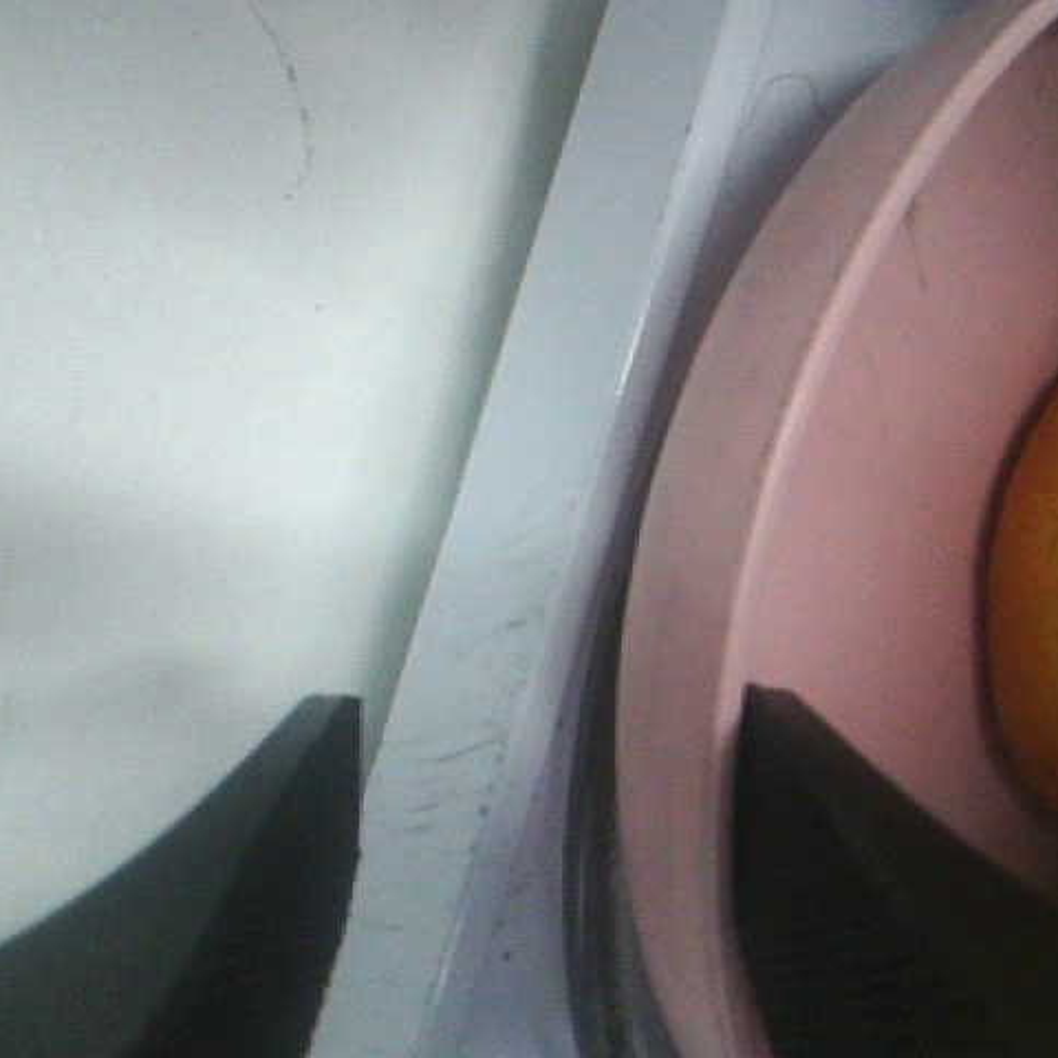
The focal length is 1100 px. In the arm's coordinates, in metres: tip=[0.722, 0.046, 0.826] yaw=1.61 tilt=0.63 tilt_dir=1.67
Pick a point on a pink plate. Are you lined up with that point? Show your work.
Pink plate: pixel (1041, 170)
Going straight down, the gripper lands at: (271, 564)
Gap right in the image ≈ 0.112 m
Gap up in the image ≈ 0.060 m
Image right, in the arm's axes = (cos(yaw), sin(yaw)) = (cos(1.61), sin(1.61)) = (-0.039, 0.999)
Image up, in the arm's axes = (-sin(yaw), cos(yaw)) = (-0.999, -0.039)
Move = gap right × image right + gap up × image up = 0.112 × (-0.039, 0.999) + 0.060 × (-0.999, -0.039) = (-0.064, 0.110) m
Target = tip + move = (0.722, 0.046) + (-0.064, 0.110) = (0.658, 0.156) m
Distance to move = √((-0.064)² + 0.110²) = 0.127 m
Lined up (within 0.02 m)? 0.127 ≥ 0.02, so no
